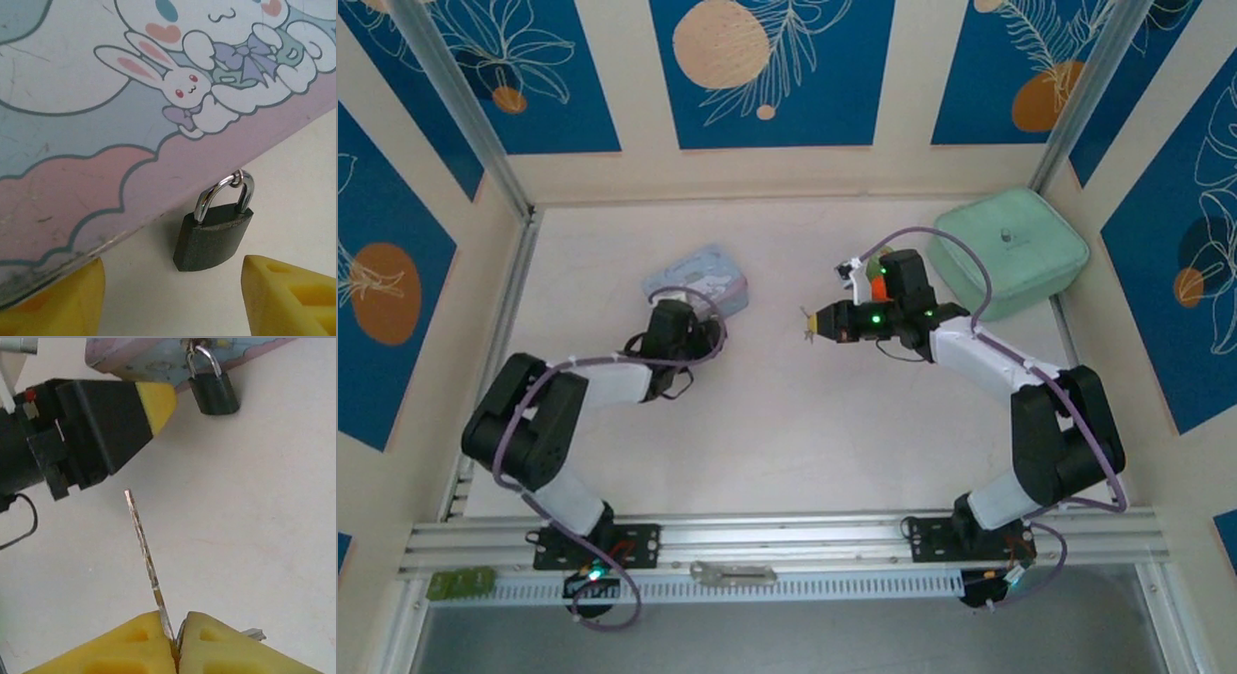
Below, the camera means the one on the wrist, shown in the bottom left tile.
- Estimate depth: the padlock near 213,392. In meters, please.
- 0.279 meters
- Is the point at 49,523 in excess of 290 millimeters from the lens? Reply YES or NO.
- YES
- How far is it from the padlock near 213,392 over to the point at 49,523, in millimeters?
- 257 millimeters
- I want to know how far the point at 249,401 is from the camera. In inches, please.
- 11.3 inches
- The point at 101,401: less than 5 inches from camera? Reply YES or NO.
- NO
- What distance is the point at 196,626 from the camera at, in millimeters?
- 86 millimeters
